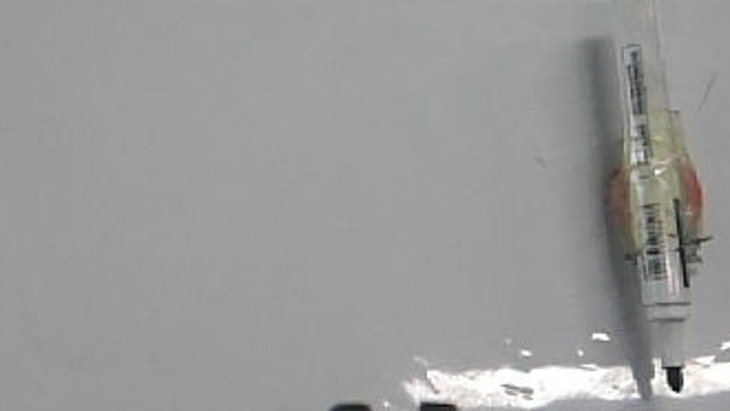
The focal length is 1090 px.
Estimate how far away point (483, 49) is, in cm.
37.3
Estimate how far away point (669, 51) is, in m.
0.377
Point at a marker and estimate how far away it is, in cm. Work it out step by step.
Pixel: (660, 206)
Endpoints: (616, 180), (695, 173)
Size in pixels = √((695 - 616)² + (180 - 173)²) = 79 px
Physical size ≈ 2.5 cm
Depth = focal length × physical size / size in pixels = 1090 × 2.5 / 79 = 34.5 cm
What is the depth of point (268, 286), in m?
0.346
